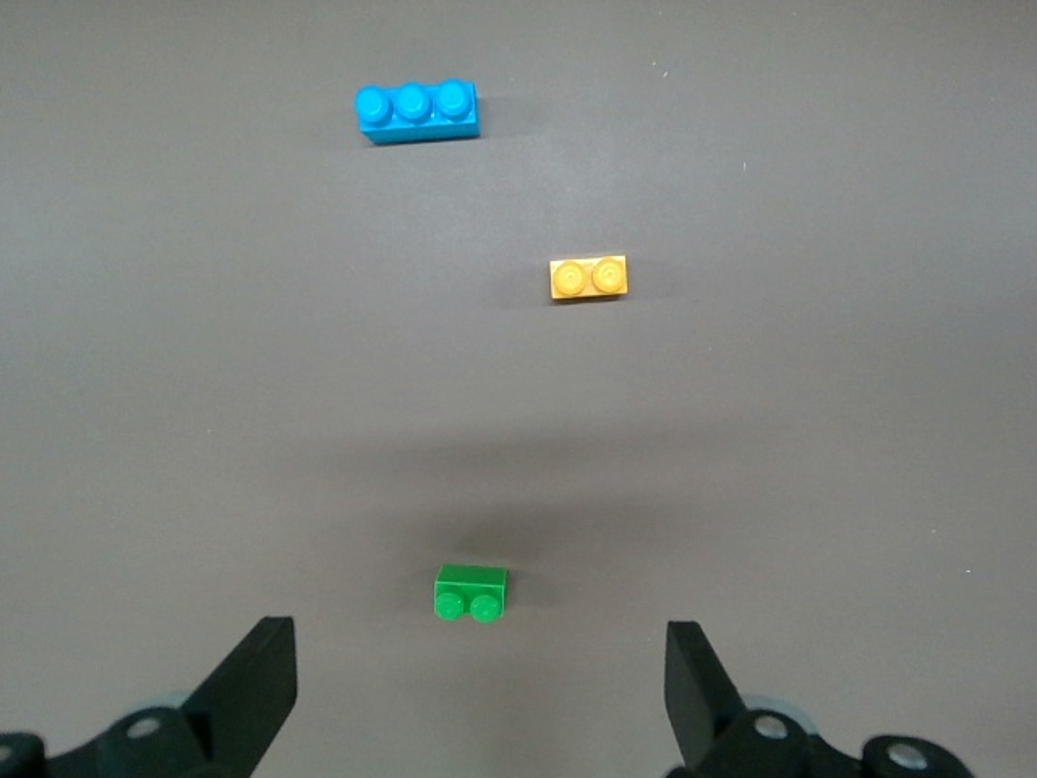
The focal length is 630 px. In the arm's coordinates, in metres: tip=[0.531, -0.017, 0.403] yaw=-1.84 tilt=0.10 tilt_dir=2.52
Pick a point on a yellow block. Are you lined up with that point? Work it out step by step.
Yellow block: at (600, 276)
Where the gripper would land: (528, 381)
Gap right in the picture ≈ 0.062 m
Gap up in the picture ≈ 0.092 m
Picture right, in the arm's axes = (cos(yaw), sin(yaw)) = (cos(-1.84), sin(-1.84)) = (-0.266, -0.964)
Picture up, in the arm's axes = (-sin(yaw), cos(yaw)) = (0.964, -0.266)
Move = gap right × picture right + gap up × picture up = 0.062 × (-0.266, -0.964) + 0.092 × (0.964, -0.266) = (0.072, -0.084) m
New position = tip + move = (0.531, -0.017) + (0.072, -0.084) = (0.603, -0.101) m
Length of the move = √(0.072² + (-0.084)²) = 0.111 m
Lined up (within 0.02 m)? 0.111 ≥ 0.02, so no
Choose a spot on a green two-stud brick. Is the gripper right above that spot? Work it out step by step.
Green two-stud brick: at (470, 590)
Where the gripper would land: (528, 381)
Gap right in the picture ≈ -0.056 m
Gap up in the picture ≈ -0.185 m
Picture right, in the arm's axes = (cos(yaw), sin(yaw)) = (cos(-1.84), sin(-1.84)) = (-0.266, -0.964)
Picture up, in the arm's axes = (-sin(yaw), cos(yaw)) = (0.964, -0.266)
Move = gap right × picture right + gap up × picture up = -0.056 × (-0.266, -0.964) + (-0.185) × (0.964, -0.266) = (-0.163, 0.103) m
New position = tip + move = (0.531, -0.017) + (-0.163, 0.103) = (0.368, 0.086) m
Length of the move = √((-0.163)² + 0.103²) = 0.193 m
Lined up (within 0.02 m)? 0.193 ≥ 0.02, so no
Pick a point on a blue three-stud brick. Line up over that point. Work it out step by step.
Blue three-stud brick: at (412, 112)
Where the gripper would land: (528, 381)
Gap right in the picture ≈ -0.085 m
Gap up in the picture ≈ 0.222 m
Picture right, in the arm's axes = (cos(yaw), sin(yaw)) = (cos(-1.84), sin(-1.84)) = (-0.266, -0.964)
Picture up, in the arm's axes = (-sin(yaw), cos(yaw)) = (0.964, -0.266)
Move = gap right × picture right + gap up × picture up = -0.085 × (-0.266, -0.964) + 0.222 × (0.964, -0.266) = (0.237, 0.023) m
New position = tip + move = (0.531, -0.017) + (0.237, 0.023) = (0.768, 0.006) m
Length of the move = √(0.237² + 0.023²) = 0.238 m
Already lined up (within 0.02 m)? 0.238 ≥ 0.02, so no
